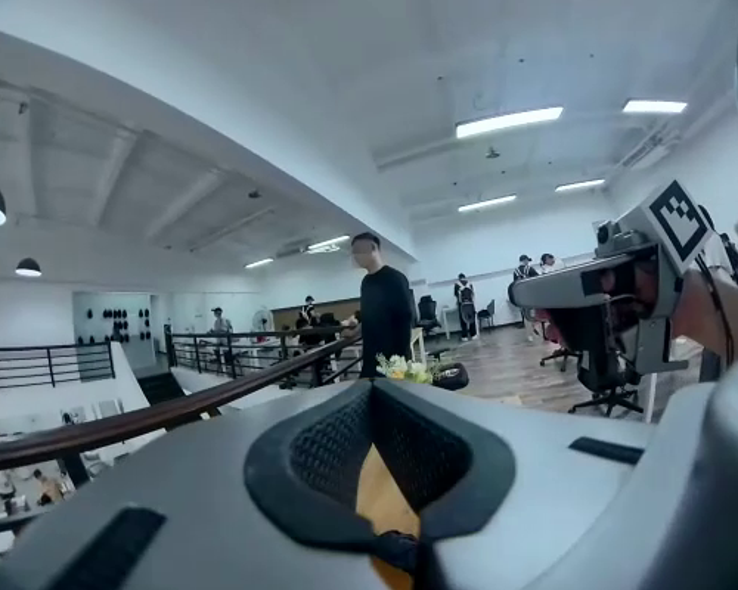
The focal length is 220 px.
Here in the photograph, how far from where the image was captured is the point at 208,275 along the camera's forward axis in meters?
5.48

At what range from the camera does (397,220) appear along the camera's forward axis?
4394 mm

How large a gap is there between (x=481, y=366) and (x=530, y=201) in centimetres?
472.5

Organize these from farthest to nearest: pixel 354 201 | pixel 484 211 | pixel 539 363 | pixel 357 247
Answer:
pixel 484 211, pixel 539 363, pixel 354 201, pixel 357 247

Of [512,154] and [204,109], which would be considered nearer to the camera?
[204,109]

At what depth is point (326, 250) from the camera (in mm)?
5870

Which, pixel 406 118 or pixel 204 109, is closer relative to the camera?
pixel 204 109

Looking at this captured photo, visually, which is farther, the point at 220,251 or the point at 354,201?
the point at 220,251

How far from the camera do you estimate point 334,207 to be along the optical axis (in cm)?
192.4

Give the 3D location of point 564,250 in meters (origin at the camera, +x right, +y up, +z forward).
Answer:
(5.270, 1.099, 4.803)

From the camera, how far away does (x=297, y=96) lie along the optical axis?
1.49 m

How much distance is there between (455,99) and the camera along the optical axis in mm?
2250

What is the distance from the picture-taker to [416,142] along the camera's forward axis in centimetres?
309.2

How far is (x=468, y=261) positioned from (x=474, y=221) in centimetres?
108.8

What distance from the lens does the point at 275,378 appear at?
1.07 m

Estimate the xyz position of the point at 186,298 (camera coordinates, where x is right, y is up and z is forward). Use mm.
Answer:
(-5140, -201, 5243)

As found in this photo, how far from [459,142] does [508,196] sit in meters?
1.94

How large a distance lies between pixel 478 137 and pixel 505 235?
3087mm

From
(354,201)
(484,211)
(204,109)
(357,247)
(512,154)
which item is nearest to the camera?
(204,109)

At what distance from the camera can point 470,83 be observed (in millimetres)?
1972

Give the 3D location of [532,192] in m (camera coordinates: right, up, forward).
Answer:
(4.246, 2.564, 4.652)

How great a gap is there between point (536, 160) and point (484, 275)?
3036mm

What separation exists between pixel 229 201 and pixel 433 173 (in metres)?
4.08
